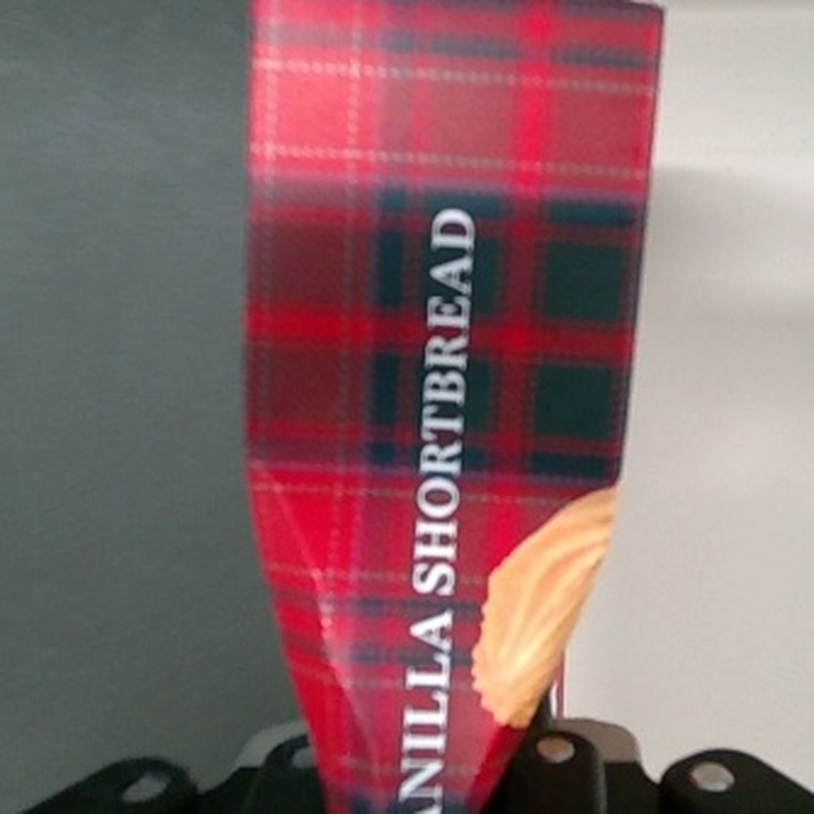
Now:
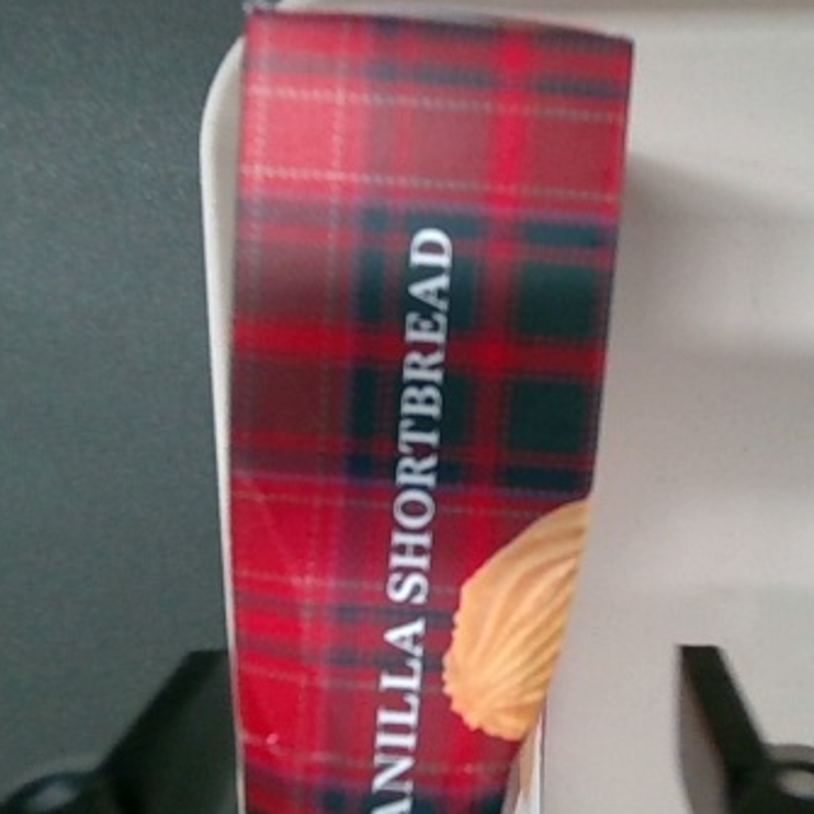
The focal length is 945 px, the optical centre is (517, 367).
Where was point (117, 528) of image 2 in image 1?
hidden
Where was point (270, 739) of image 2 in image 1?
moved
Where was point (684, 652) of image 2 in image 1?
on the gripper
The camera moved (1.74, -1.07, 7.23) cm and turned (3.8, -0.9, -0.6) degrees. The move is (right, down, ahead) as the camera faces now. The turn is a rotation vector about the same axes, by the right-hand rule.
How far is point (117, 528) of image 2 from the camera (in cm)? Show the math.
Match in image 1: hidden, so can't triangulate
Depth by eye ≈ 20.4 cm
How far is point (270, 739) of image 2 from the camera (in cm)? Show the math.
Match in image 1: it moved, so can't triangulate
Depth by eye ≈ 10.9 cm
